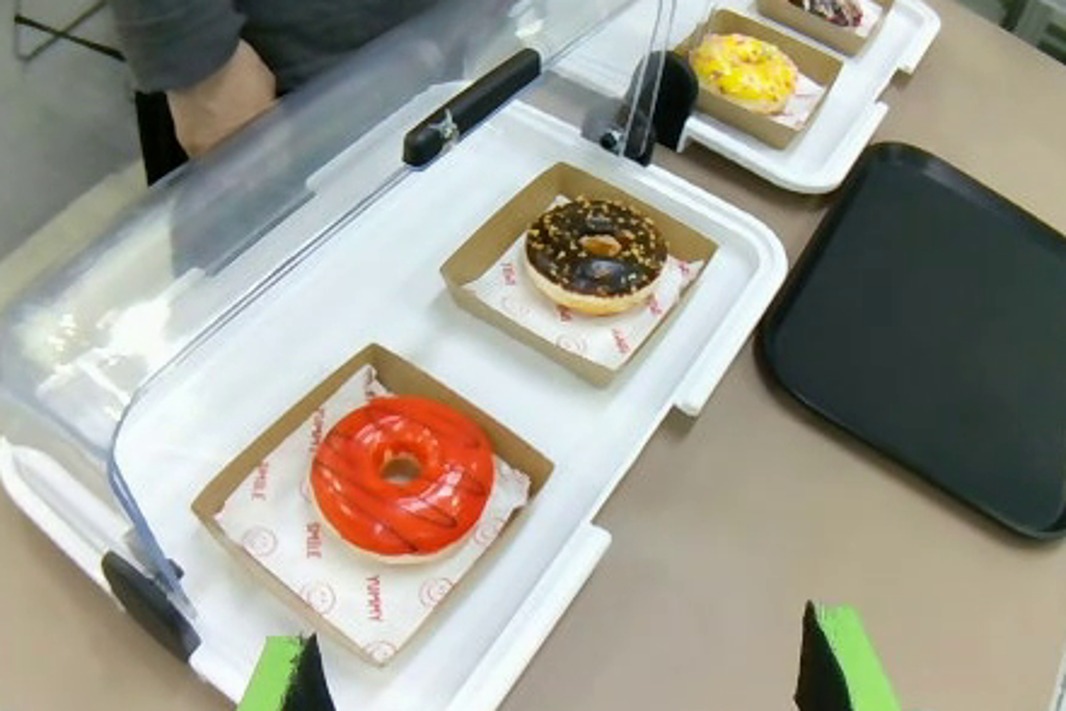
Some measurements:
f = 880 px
1. what depth is the donut near (404, 463) at
Answer in m. Round it. Just the number.
0.45
2. What's the minimum gripper opening that fits around the donut near (404, 463) (m)? Round it. Just the number.
0.09
3. Where along the depth axis is the black tray near (936, 322), counting from the camera (m)? Round it. Just the number.
0.61
